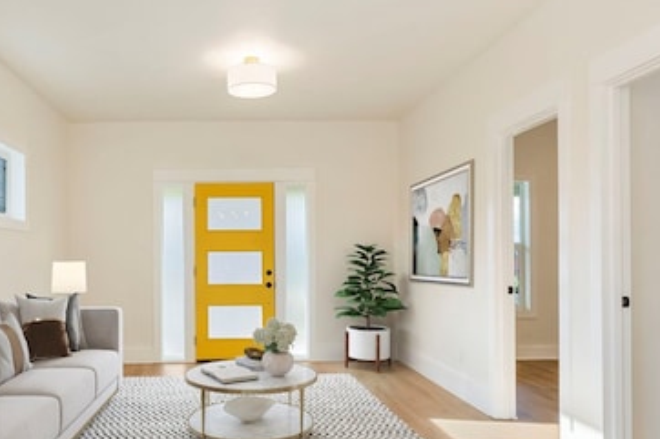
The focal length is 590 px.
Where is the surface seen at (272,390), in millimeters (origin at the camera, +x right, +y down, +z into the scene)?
(-331, 968, 3256)

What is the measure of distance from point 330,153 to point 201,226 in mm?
1650

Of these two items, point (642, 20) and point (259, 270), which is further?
point (259, 270)

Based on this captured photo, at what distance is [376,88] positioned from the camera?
5.48 meters

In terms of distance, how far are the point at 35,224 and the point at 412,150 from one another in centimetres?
380

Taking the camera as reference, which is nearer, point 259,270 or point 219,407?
point 219,407

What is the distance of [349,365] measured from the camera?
20.2 feet

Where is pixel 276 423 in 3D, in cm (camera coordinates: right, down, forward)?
(-36, 132, 372)

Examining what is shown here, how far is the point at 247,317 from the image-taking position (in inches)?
253

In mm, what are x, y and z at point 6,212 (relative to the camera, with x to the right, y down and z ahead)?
(-2757, -68, 4664)

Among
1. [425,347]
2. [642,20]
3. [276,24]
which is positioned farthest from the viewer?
[425,347]

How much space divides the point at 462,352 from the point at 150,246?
3.35 m

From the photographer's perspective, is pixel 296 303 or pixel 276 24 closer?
pixel 276 24

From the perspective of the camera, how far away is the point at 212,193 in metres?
6.42

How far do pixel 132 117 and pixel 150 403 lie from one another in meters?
3.12

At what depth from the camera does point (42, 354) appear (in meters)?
3.66

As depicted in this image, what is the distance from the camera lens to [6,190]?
468 cm

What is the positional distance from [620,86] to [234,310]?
438 centimetres

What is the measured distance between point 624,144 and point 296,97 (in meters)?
3.10

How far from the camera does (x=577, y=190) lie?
11.4ft

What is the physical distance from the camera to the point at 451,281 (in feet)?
17.0

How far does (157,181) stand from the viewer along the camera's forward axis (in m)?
6.26

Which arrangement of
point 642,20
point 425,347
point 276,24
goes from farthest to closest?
1. point 425,347
2. point 276,24
3. point 642,20
